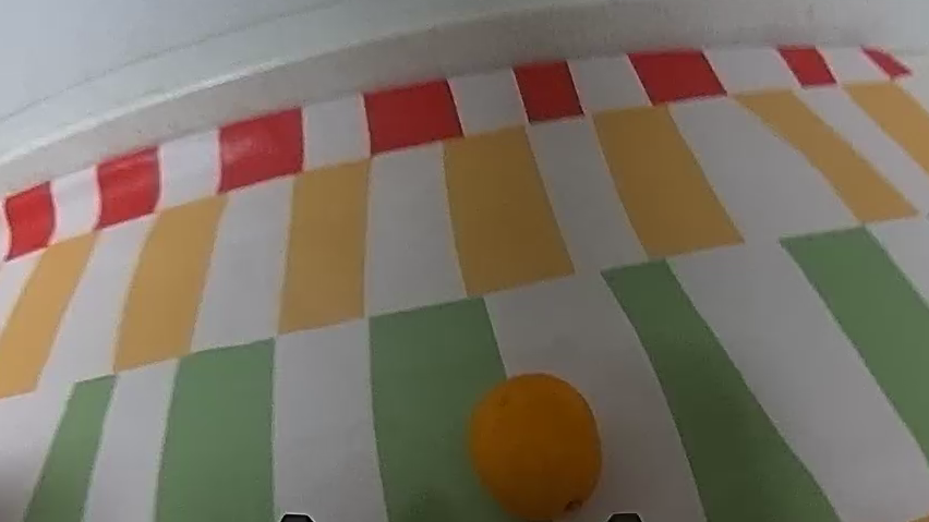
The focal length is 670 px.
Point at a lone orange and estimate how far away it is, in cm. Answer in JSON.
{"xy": [533, 447], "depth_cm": 14.7}
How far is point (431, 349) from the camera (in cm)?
20.6
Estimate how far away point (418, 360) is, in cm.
20.4
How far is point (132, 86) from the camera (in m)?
0.297
